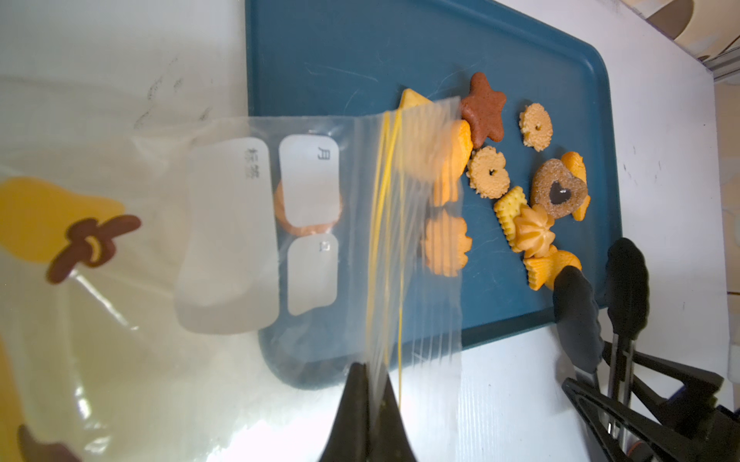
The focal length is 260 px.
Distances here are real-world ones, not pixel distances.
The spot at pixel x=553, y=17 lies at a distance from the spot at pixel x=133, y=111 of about thirty-eight centimetres.
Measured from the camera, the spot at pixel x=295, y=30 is sixteen centimetres away.
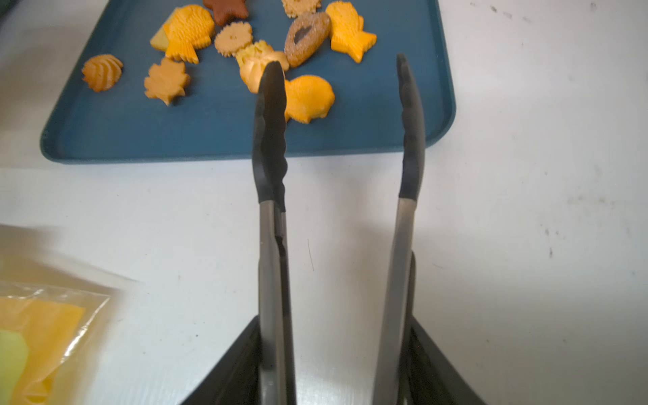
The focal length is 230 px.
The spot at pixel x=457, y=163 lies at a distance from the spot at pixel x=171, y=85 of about twenty-six centimetres.
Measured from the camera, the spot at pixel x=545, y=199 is sixteen centimetres away.
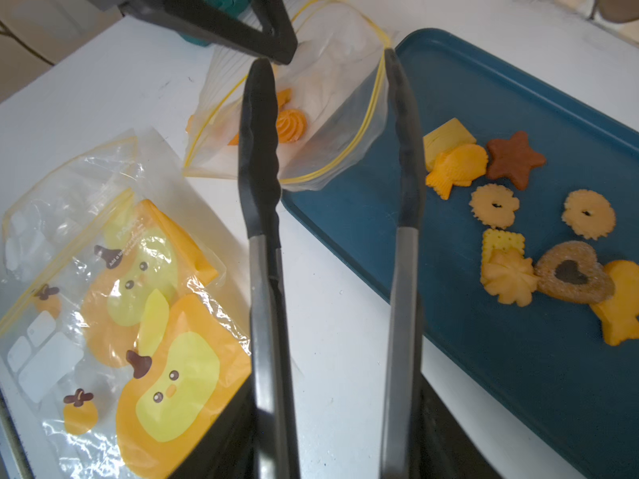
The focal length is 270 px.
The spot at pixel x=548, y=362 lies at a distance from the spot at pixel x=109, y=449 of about thirty-seven centimetres.
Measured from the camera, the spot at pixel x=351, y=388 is twenty-two centimetres away.
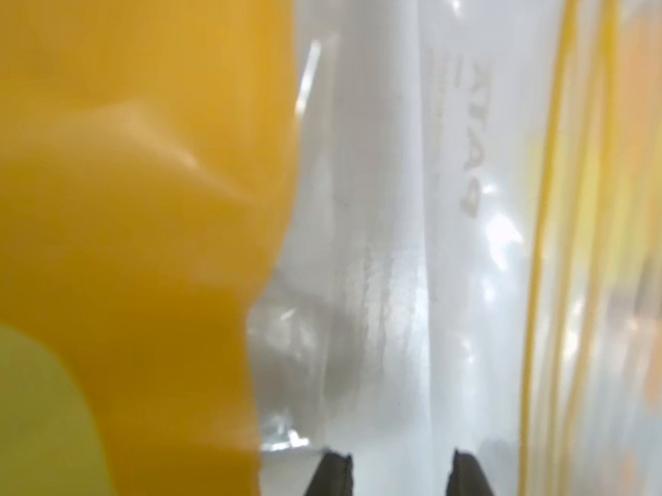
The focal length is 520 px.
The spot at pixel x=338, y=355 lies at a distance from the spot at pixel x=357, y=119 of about five centimetres.
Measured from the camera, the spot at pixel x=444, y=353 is twelve centimetres away.
